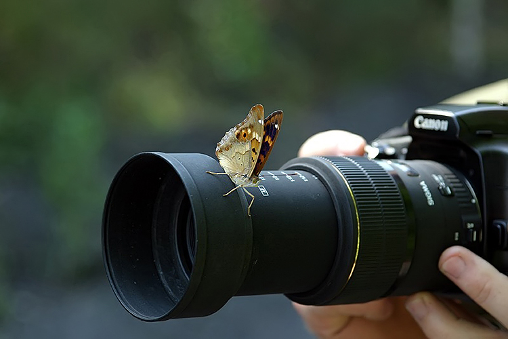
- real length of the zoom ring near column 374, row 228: 7.3 cm.
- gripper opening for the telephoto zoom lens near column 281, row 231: 6.5 cm.
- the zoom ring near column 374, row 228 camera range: 58.5 cm.
